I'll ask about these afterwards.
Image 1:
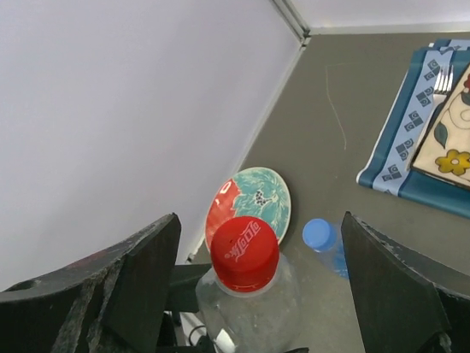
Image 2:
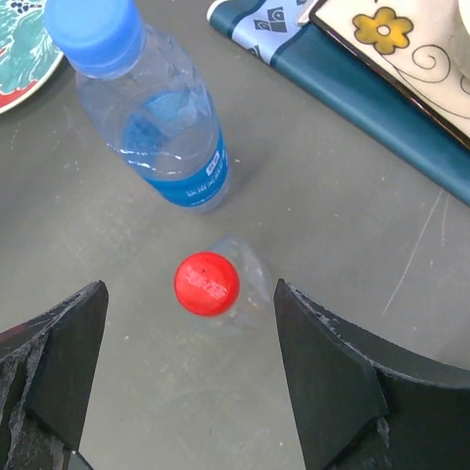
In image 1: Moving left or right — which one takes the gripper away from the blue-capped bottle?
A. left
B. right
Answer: A
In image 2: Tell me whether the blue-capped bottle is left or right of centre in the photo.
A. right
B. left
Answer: B
